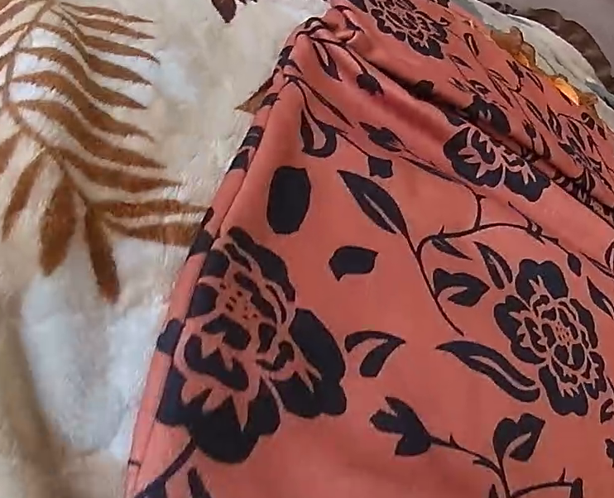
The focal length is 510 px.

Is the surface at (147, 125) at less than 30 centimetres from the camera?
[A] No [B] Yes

[B] Yes

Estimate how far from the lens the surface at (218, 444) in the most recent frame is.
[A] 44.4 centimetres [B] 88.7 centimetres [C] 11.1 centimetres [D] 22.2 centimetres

[C] 11.1 centimetres

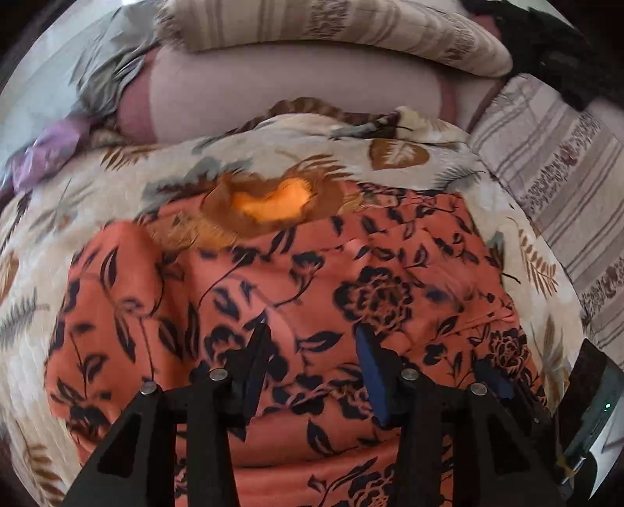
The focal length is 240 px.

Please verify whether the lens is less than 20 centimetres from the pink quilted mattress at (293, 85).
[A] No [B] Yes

[A] No

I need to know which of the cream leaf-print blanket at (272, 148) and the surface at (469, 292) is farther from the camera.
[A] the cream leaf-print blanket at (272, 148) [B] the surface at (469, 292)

[A] the cream leaf-print blanket at (272, 148)

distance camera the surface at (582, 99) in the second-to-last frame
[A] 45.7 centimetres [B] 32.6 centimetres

[A] 45.7 centimetres

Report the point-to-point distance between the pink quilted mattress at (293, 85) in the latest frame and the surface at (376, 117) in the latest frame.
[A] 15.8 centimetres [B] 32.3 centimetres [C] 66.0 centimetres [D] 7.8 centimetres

[A] 15.8 centimetres

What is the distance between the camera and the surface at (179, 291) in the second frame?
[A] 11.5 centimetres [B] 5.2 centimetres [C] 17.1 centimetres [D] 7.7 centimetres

[C] 17.1 centimetres

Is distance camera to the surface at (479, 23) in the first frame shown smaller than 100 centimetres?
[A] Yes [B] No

[A] Yes

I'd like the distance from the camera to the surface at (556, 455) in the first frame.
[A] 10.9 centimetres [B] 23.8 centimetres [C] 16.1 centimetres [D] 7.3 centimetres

[C] 16.1 centimetres

